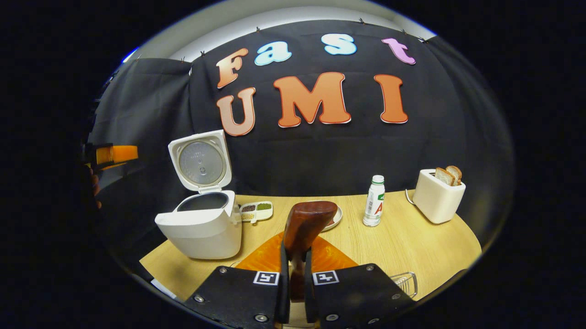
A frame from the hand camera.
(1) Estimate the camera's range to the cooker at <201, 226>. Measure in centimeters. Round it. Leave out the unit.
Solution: 25
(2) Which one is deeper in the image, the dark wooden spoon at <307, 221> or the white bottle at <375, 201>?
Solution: white bottle
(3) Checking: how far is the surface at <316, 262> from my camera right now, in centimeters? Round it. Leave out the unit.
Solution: 8
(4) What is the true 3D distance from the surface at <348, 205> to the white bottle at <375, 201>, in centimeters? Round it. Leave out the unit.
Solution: 22
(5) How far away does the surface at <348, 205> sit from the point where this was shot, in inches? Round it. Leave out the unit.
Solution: 23
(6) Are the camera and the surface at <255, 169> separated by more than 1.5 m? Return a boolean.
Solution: false
